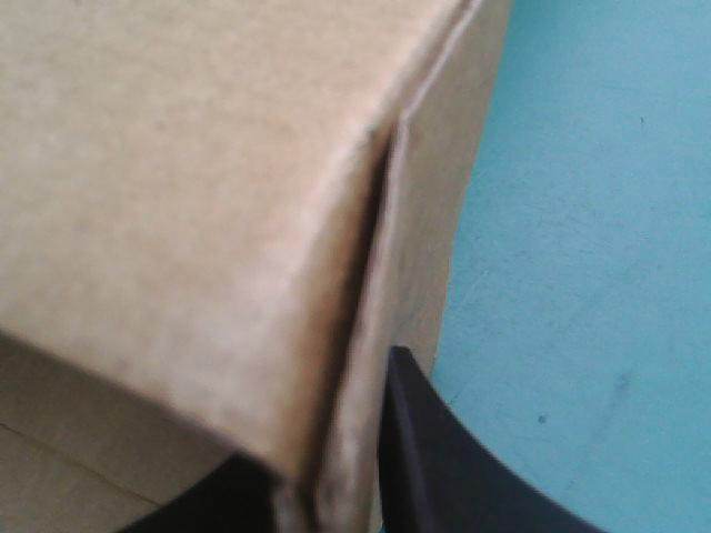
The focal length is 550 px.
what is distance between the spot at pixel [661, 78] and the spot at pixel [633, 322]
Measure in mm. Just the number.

143

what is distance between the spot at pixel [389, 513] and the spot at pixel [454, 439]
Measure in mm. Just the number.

21

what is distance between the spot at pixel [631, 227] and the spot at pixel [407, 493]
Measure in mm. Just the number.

228

